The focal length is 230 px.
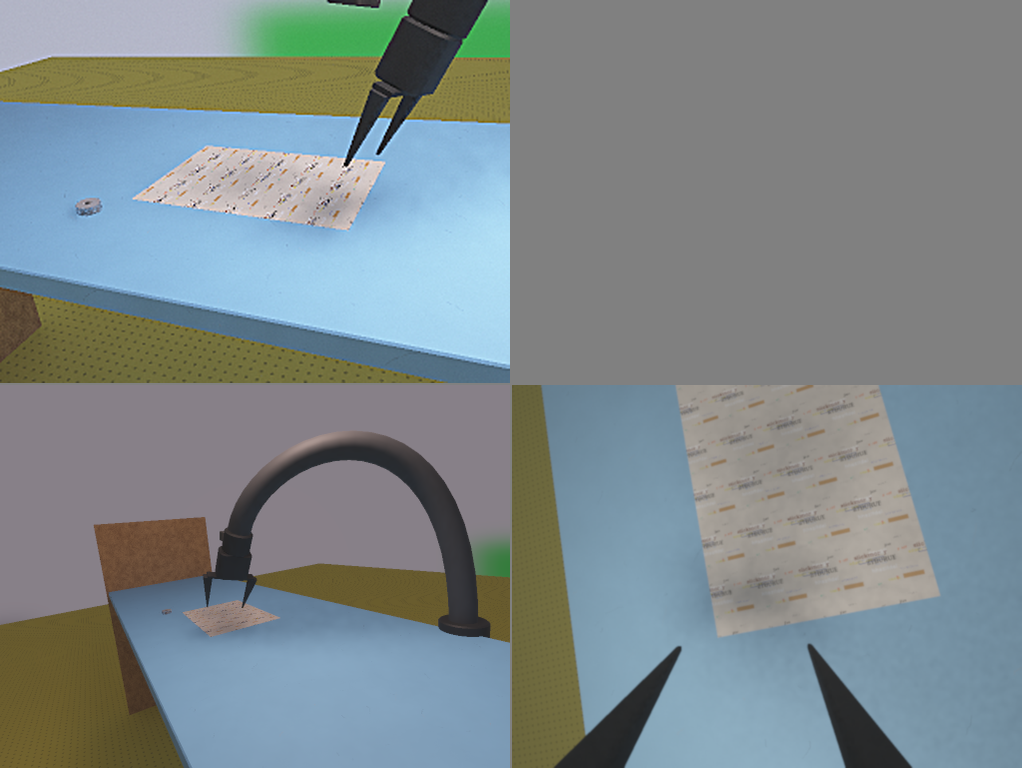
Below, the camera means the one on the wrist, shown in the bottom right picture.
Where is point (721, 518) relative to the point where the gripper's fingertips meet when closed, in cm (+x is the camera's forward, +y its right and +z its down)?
(8.5, -3.4, -11.0)

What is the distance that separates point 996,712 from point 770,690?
18.8 cm

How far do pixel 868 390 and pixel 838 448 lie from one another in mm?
66

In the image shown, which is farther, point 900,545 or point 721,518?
point 721,518

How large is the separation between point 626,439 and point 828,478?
242 mm

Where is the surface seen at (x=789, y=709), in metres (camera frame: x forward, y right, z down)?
(0.215, 0.021, 0.124)

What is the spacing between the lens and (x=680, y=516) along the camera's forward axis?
0.253 metres

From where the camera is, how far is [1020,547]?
0.645ft

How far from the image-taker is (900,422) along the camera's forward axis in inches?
8.79

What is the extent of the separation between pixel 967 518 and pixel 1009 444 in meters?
0.076

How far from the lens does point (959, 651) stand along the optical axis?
0.197m

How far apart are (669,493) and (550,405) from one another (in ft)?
0.717

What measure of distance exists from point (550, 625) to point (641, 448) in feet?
4.280

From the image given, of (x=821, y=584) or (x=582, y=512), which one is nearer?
(x=821, y=584)

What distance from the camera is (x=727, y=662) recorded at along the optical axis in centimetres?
22.9

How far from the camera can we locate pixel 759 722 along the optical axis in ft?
0.716

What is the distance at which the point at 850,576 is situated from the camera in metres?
0.217

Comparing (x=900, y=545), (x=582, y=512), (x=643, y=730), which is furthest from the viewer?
(x=582, y=512)

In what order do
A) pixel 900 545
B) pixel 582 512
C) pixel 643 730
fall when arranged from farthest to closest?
pixel 582 512, pixel 643 730, pixel 900 545

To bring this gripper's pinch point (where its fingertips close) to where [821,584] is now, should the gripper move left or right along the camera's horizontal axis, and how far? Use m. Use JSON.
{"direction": "right", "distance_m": 0.068}

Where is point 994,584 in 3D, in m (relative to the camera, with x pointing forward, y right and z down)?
(0.197, 0.195, 0.007)

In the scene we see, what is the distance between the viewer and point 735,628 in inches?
9.08

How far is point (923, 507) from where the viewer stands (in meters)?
0.212

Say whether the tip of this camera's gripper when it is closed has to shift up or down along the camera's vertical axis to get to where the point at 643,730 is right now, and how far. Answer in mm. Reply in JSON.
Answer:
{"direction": "down", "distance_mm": 110}

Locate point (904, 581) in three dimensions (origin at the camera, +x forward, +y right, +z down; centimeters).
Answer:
(20.9, 12.5, 0.5)

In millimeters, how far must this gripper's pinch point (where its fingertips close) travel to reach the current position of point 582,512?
268

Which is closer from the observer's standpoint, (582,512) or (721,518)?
(721,518)
